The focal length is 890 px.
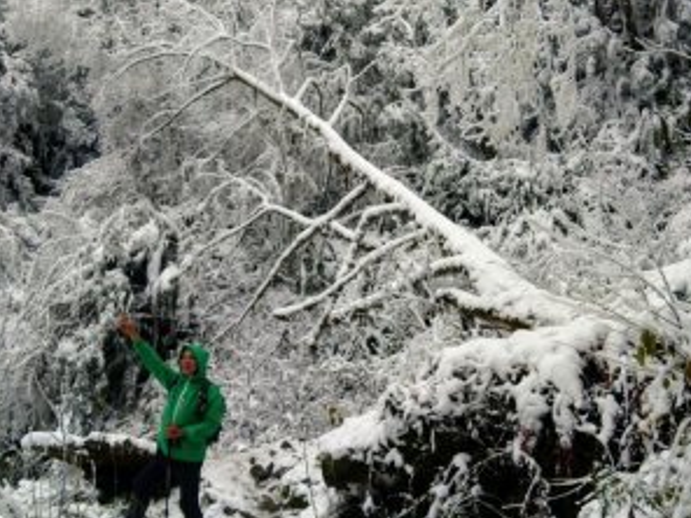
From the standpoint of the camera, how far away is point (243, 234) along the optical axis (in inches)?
400

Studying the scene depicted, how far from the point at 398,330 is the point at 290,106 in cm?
270

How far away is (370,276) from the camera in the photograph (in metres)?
8.47

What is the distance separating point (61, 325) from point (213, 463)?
3.03m

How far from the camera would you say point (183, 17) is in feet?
34.0

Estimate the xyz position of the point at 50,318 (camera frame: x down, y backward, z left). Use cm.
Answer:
(63, -932, 312)

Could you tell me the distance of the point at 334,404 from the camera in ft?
25.8

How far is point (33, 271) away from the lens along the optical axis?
1009 cm

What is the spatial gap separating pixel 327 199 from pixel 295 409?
8.83 ft

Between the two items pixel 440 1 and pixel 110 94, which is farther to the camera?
pixel 110 94

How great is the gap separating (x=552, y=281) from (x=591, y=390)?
1.35 metres

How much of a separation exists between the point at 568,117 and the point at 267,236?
12.7 feet

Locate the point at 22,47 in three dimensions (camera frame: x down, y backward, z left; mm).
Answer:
(-3906, -16571, 5992)

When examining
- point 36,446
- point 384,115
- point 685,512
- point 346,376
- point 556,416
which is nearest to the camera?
point 685,512

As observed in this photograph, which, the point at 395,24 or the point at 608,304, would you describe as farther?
the point at 395,24

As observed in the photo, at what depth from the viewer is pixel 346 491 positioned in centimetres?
535

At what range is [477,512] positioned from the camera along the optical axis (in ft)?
14.8

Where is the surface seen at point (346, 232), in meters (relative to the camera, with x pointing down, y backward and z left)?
(-0.25, -8.23, -0.01)

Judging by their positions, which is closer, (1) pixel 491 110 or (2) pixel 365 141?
(1) pixel 491 110

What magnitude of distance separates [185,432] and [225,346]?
386 cm

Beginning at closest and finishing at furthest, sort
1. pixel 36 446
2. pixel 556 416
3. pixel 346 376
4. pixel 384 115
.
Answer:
pixel 556 416, pixel 36 446, pixel 346 376, pixel 384 115

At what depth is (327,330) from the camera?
8.88 m

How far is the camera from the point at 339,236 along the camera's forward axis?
31.6ft
